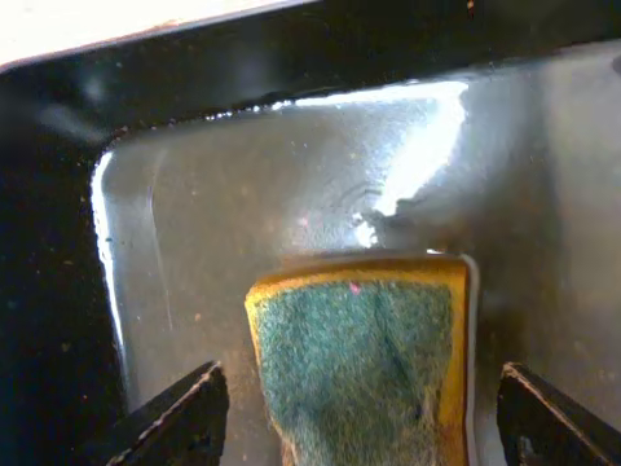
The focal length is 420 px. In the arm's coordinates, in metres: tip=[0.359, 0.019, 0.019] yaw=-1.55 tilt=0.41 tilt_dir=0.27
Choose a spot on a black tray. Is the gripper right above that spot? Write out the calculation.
Black tray: at (29, 194)
Where the gripper would land: (360, 385)
Gap right in the image ≈ -0.087 m
Gap up in the image ≈ 0.043 m
Image right, in the arm's axes = (cos(yaw), sin(yaw)) = (cos(-1.55), sin(-1.55)) = (0.021, -1.000)
Image up, in the arm's axes = (-sin(yaw), cos(yaw)) = (1.000, 0.021)
Move = gap right × image right + gap up × image up = -0.087 × (0.021, -1.000) + 0.043 × (1.000, 0.021) = (0.041, 0.088) m
Goal = tip + move = (0.359, 0.019) + (0.041, 0.088) = (0.400, 0.107) m
Distance to move = √(0.041² + 0.088²) = 0.097 m
Lined up (within 0.02 m)? 0.097 ≥ 0.02, so no
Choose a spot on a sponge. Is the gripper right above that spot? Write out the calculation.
Sponge: at (359, 342)
Where the gripper would land: (360, 385)
Gap right in the image ≈ 0.000 m
Gap up in the image ≈ 0.012 m
Image right, in the arm's axes = (cos(yaw), sin(yaw)) = (cos(-1.55), sin(-1.55)) = (0.021, -1.000)
Image up, in the arm's axes = (-sin(yaw), cos(yaw)) = (1.000, 0.021)
Move = gap right × image right + gap up × image up = 0.000 × (0.021, -1.000) + 0.012 × (1.000, 0.021) = (0.012, 0.000) m
Goal = tip + move = (0.359, 0.019) + (0.012, 0.000) = (0.371, 0.019) m
Distance to move = √(0.012² + 0.000²) = 0.012 m
Lined up (within 0.02 m)? 0.012 < 0.02, so yes
